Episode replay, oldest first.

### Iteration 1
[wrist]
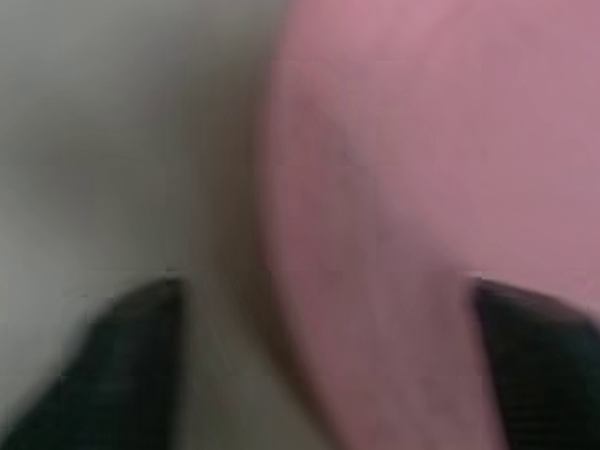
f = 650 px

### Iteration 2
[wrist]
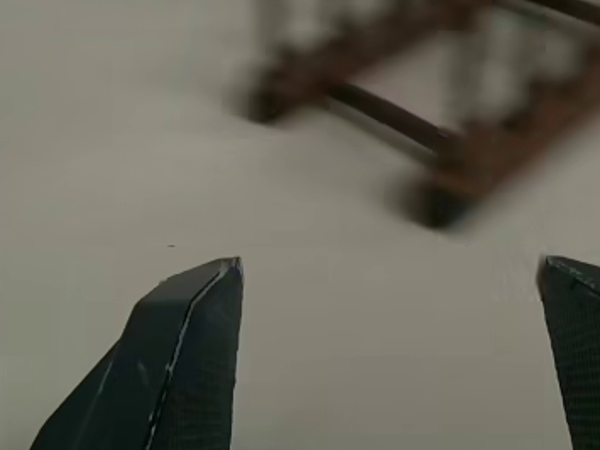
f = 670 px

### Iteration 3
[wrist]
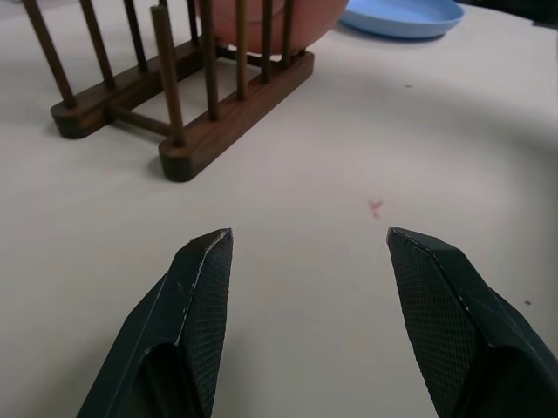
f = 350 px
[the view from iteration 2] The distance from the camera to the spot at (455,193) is 0.224 m.
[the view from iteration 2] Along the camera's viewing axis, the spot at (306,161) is 0.266 m out.
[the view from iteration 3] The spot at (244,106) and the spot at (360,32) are 0.284 m apart.
